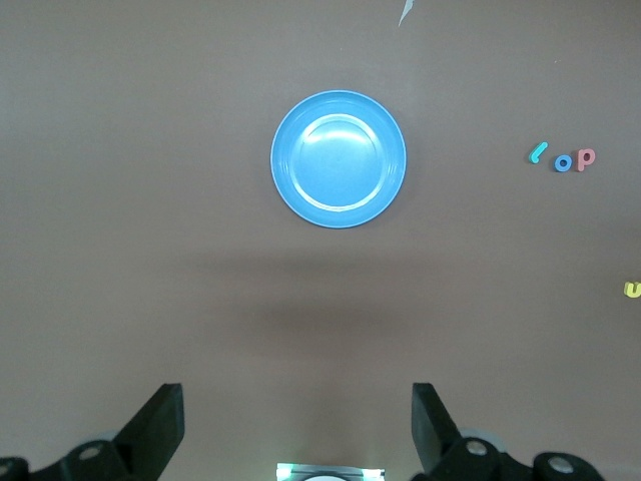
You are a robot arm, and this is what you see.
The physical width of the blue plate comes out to 8 inches.
